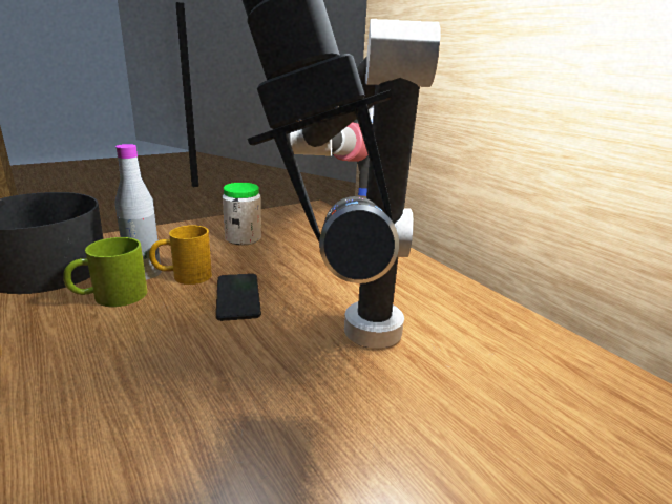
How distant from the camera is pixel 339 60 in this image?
38.1cm

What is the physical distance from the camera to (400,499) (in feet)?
1.417

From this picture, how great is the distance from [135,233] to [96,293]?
4.59 inches

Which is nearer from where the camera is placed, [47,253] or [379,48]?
[379,48]

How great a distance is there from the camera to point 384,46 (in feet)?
1.553

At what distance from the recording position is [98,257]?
2.249 feet

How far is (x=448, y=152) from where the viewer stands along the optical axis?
1.021 m

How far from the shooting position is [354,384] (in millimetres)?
577

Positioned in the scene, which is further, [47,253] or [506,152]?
[506,152]

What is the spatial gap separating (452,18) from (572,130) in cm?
36.3

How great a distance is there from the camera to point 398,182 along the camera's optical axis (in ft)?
1.829

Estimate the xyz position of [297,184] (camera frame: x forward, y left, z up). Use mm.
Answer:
(410, 35, 61)

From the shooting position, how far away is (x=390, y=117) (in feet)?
1.696

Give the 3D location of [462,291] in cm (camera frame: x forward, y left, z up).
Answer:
(82.0, -22.9, -7.1)

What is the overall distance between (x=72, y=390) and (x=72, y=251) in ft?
0.983

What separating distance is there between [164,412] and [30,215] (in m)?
0.580

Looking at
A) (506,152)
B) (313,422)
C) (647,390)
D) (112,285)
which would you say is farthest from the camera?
(506,152)
